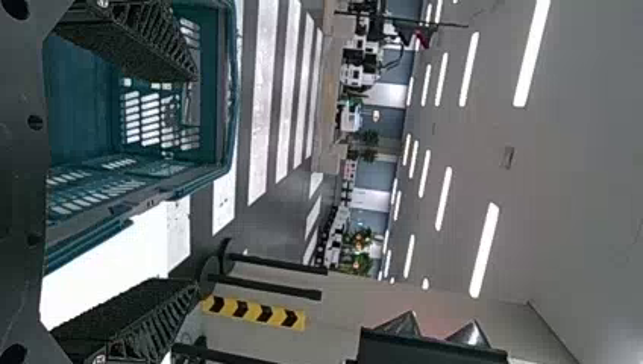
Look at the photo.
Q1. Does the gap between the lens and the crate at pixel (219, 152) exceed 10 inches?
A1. yes

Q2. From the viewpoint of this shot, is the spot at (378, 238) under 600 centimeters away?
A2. no

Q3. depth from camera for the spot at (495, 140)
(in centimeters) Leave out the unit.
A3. 426.9

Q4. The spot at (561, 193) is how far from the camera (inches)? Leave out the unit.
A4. 105.9

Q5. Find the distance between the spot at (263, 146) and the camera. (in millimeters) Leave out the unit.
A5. 3457

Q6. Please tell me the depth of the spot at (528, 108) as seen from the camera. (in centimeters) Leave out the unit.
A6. 345.8

